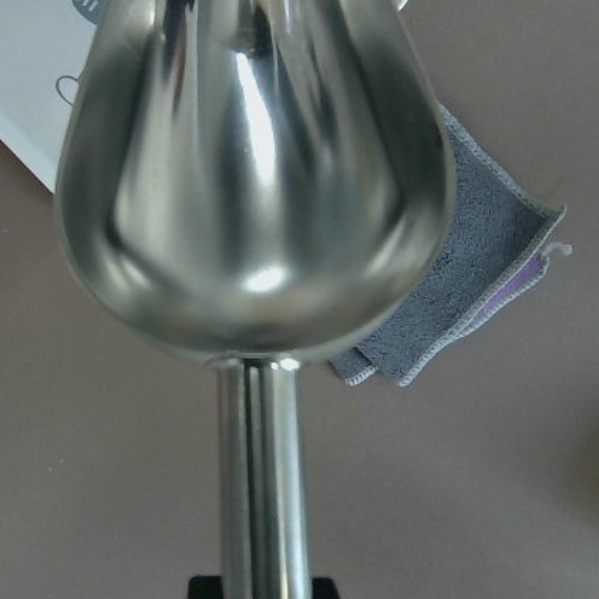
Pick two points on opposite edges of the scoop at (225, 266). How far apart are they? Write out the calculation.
True size ≈ 7.4 cm
Opposite edges: (79, 281), (441, 245)
Size in pixels = √((441 - 79)² + (281 - 245)²) = 364 px
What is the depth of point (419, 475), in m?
0.401
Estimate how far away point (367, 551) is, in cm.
41.2
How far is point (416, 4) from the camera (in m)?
0.336
